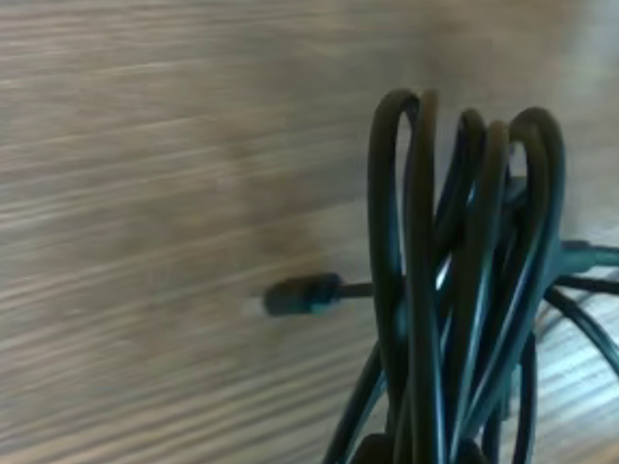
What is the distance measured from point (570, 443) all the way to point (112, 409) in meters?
0.20

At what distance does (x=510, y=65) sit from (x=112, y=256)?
0.14 m

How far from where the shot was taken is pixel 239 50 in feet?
0.64

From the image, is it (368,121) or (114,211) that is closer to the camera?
(114,211)

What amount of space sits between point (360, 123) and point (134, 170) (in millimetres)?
68

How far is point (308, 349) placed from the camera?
0.22 metres

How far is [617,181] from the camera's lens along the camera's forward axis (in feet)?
0.90

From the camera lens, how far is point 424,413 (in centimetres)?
8.1

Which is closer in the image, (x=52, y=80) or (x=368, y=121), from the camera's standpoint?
(x=52, y=80)

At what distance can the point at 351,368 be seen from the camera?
0.762 ft

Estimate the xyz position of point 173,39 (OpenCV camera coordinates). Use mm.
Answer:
(-34, -50, 187)

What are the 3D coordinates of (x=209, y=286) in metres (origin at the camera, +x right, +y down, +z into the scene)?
(-0.027, 0.016, 0.205)

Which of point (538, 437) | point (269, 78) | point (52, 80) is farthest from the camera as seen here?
point (538, 437)

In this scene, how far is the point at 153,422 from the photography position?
0.21 metres

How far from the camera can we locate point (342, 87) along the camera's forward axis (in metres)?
0.21

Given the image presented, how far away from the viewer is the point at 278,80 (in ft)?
0.66

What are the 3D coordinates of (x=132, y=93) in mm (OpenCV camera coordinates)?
(-44, -35, 186)

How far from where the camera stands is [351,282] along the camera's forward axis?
8.89 inches

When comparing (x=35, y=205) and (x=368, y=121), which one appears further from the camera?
(x=368, y=121)

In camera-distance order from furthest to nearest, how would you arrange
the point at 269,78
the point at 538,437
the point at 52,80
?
1. the point at 538,437
2. the point at 269,78
3. the point at 52,80

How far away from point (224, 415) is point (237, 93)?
0.10 metres

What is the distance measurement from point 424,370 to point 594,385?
9.59 inches

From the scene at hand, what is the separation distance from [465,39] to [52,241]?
0.454 feet
